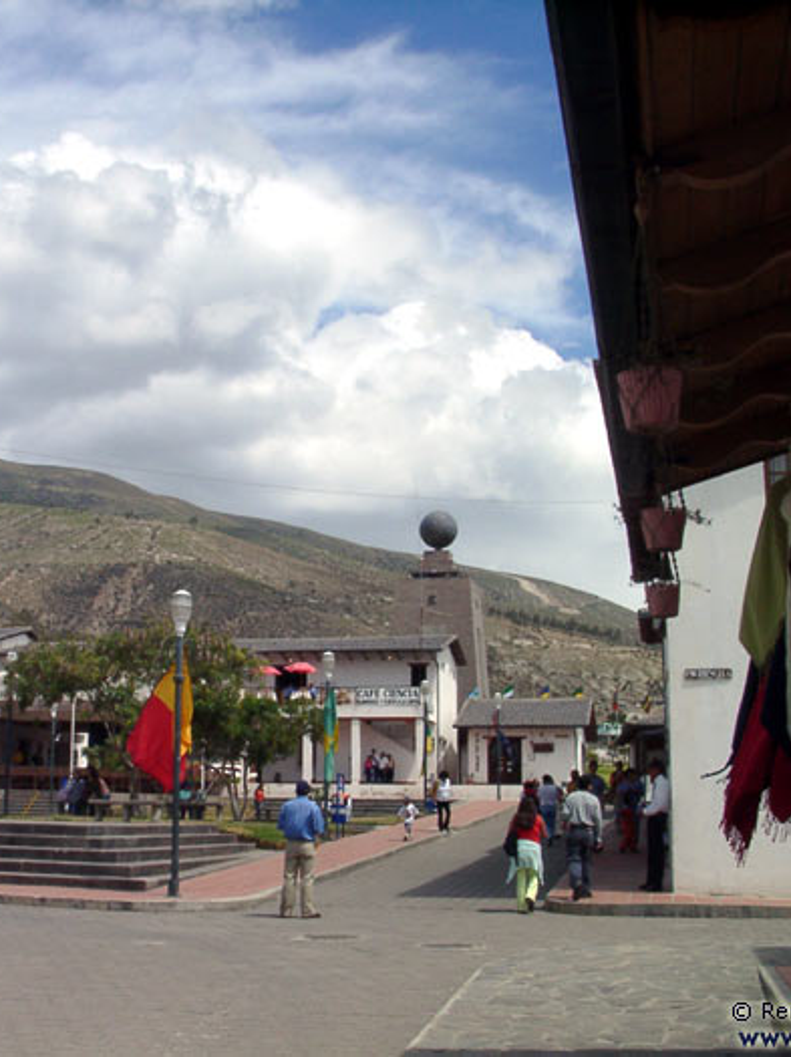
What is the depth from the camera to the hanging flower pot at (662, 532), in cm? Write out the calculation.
Opposite edges: (662, 505), (662, 553)
Actual size parallel to the image plane ≈ 30.8 cm
Size in the image = 553 - 505 = 48 px
Focal length ≈ 1340 px
Distance = focal length × actual size / size in the image = 1340 × 30.8 / 48 = 859.8 cm
